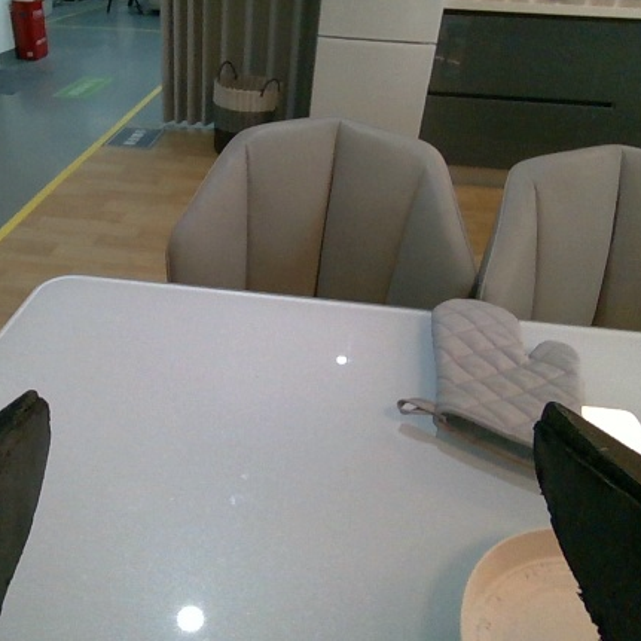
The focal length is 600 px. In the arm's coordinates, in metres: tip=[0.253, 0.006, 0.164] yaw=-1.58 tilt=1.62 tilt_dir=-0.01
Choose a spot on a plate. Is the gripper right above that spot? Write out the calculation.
Plate: at (521, 595)
Where the gripper would land: below the image
Offset right in the image ~ 0.208 m
Offset up in the image ~ 0.195 m
Image right, in the arm's axes = (cos(yaw), sin(yaw)) = (cos(-1.58), sin(-1.58)) = (-0.009, -1.000)
Image up, in the arm's axes = (-sin(yaw), cos(yaw)) = (1.000, -0.009)
Move = offset right * image right + offset up * image up = 0.208 * (-0.009, -1.000) + 0.195 * (1.000, -0.009) = (0.193, -0.210) m
New position = tip + move = (0.253, 0.006) + (0.193, -0.210) = (0.446, -0.204) m
Distance to move = sqrt(0.193**2 + (-0.210)**2) = 0.285 m
Lined up (within 0.02 m)? 0.285 >= 0.02, so no
